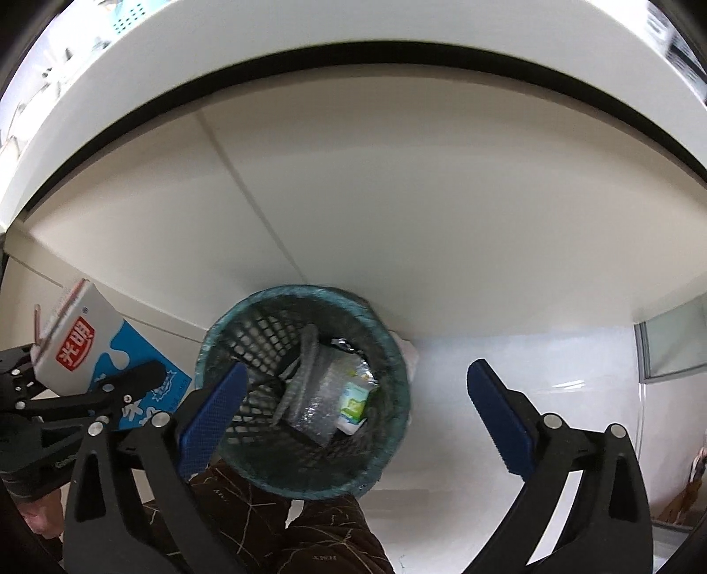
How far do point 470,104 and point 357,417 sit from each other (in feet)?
1.580

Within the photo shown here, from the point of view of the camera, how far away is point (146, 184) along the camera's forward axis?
5.80 inches

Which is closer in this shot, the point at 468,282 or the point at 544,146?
the point at 544,146

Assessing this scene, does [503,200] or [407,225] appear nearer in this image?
[503,200]

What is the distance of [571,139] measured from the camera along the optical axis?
101 mm

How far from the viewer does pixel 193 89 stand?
0.079 metres

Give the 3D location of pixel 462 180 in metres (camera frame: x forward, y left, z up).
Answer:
(0.153, -0.063, 0.067)

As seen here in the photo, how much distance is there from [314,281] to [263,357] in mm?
210

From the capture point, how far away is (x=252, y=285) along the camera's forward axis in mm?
347

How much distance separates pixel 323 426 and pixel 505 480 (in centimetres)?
69.8

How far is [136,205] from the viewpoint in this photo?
0.552 feet

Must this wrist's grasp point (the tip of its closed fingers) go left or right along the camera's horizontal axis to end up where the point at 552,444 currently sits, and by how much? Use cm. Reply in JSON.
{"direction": "right", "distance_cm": 4.9}

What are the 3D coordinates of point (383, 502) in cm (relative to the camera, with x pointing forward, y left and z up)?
(66.6, -7.1, -68.1)

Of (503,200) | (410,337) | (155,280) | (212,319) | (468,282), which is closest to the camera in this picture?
(503,200)

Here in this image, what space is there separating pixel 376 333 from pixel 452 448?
652 mm

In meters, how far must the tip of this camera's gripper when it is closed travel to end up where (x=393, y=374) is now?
0.188

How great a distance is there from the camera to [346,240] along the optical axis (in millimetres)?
233

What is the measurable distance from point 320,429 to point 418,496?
1.746 ft

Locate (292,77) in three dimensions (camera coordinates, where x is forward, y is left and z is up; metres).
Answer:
(0.092, 0.030, 0.094)

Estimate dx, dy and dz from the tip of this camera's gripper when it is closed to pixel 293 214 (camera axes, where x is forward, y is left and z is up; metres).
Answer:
(0.068, 0.052, 0.092)

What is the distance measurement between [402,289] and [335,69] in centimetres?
27.9

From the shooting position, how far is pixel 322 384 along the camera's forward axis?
468 mm

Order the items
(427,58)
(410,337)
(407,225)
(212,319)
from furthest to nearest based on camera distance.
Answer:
(410,337), (212,319), (407,225), (427,58)

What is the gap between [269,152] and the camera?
137mm

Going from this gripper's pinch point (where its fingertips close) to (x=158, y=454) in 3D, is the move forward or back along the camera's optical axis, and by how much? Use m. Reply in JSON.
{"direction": "back", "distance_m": 0.085}

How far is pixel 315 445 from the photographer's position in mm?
417

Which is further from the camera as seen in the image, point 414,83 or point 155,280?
point 155,280
